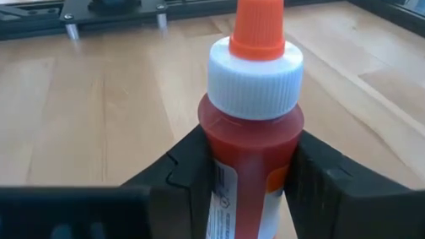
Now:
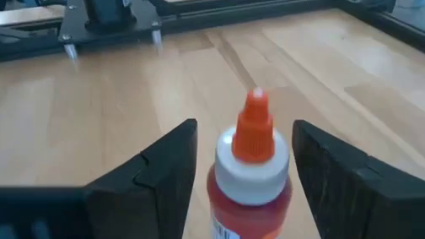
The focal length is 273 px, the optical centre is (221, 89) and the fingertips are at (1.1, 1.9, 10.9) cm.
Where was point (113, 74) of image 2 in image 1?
[116, 57]
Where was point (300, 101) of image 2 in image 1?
[313, 87]
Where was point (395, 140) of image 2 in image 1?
[414, 126]
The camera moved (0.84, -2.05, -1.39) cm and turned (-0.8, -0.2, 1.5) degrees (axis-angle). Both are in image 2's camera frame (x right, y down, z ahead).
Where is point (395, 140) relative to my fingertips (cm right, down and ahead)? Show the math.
Same point in image 1: (414, 126)
Lens distortion: small
Without the rotation = (414, 126) rotated by (0.8, 0.2, -1.5) degrees = (416, 117)
Disparity in y = 117 − 140 = -23 px
Pixels from centre = 117 − 89 = 28 px
Depth = (focal length × move down − pixels from centre × move ahead) / disparity = (273 × (-2.05) − 28 × (-1.39)) / (-23) = (-559.65 − (-38.92)) / (-23) = -520.73 / (-23) = 22.6 cm
Right of the camera ≈ 14.6 cm
Down from the camera ≈ 4.3 cm
From the fingertips = (right, down, depth) − fingertips = (14.6, 4.3, 22.6) − (1.1, 1.9, 10.9) = (13.5, 2.4, 11.7) cm
Between the fingers? no
